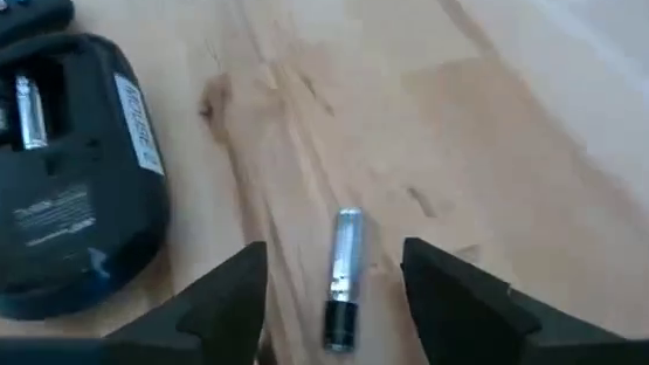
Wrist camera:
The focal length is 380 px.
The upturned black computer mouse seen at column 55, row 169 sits 12 cm from the camera.
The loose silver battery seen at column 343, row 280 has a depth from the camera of 12 cm.
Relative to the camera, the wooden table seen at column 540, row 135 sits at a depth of 15 cm.
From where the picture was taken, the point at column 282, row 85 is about 17 cm away.
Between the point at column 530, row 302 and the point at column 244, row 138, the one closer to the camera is the point at column 530, row 302.
